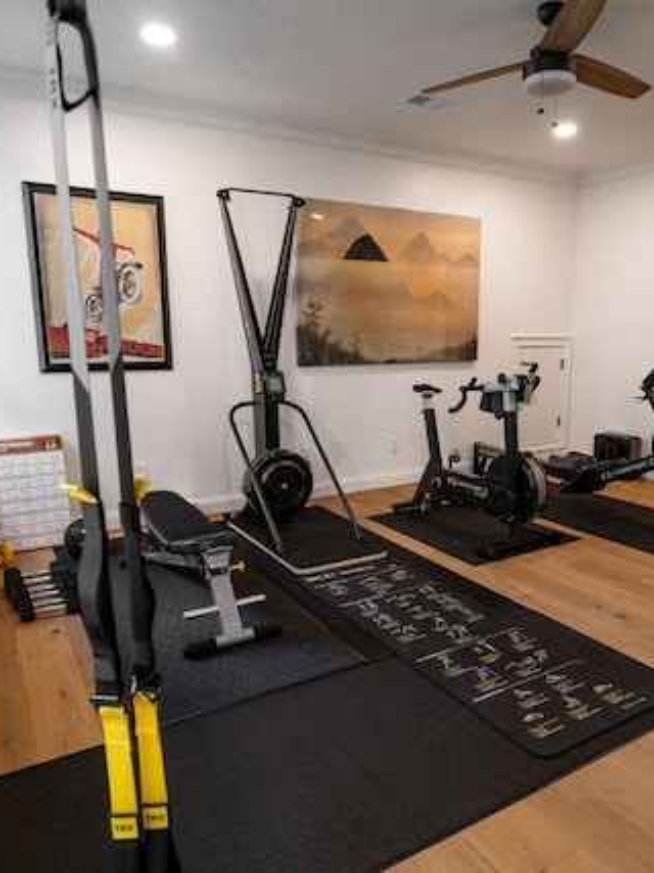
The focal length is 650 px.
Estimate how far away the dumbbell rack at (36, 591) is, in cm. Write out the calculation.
Opposite edges: (4, 595), (77, 584)
Actual size ~ 35.5 cm
Size in pixels = sqrt((77 - 4)**2 + (595 - 584)**2) = 74 px
Depth = focal length * actual size / size in pixels = 650 * 35.5 / 74 = 311.8 cm
